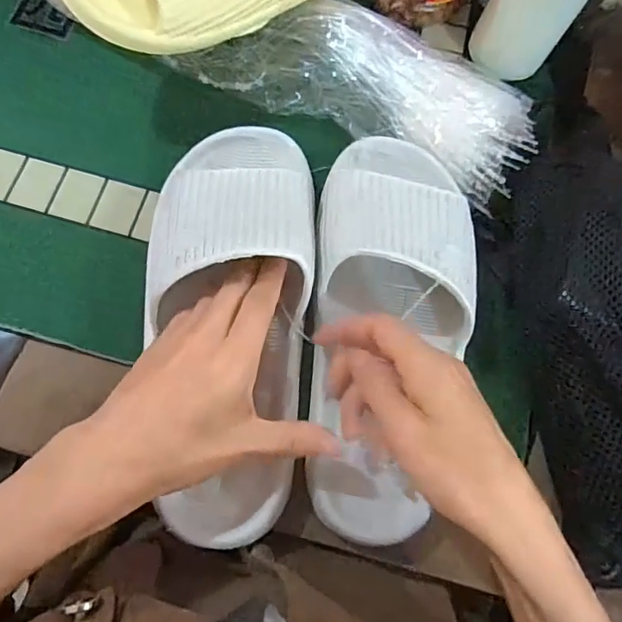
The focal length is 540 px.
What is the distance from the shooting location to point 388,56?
0.407 m

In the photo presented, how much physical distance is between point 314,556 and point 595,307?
0.226 metres

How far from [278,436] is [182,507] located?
0.077 m

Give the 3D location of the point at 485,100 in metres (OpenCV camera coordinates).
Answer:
(0.126, -0.153, 0.384)

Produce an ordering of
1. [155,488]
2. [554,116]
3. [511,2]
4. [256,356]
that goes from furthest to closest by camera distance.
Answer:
[554,116] > [511,2] > [256,356] > [155,488]

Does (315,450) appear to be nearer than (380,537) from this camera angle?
Yes

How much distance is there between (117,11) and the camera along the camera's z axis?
0.332 m

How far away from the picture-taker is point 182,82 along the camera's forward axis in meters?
0.403

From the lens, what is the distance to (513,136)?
14.75 inches

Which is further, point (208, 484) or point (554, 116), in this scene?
point (554, 116)

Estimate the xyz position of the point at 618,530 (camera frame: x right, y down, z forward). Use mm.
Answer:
(169, 120, 319)

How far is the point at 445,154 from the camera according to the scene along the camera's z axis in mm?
394

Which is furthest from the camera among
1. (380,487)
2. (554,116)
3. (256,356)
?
(554,116)

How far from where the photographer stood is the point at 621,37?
48.9cm

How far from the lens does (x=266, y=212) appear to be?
31.9cm

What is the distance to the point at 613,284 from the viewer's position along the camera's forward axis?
0.333 metres

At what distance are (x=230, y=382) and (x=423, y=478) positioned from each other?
0.352 ft

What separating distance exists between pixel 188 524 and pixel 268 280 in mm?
147

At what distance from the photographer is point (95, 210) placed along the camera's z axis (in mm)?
375

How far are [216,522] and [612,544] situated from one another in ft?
0.727

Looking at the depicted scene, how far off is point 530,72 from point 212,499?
41.6 cm

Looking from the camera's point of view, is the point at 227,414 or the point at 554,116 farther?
the point at 554,116

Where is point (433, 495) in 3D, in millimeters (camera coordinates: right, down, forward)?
(58, 87, 270)
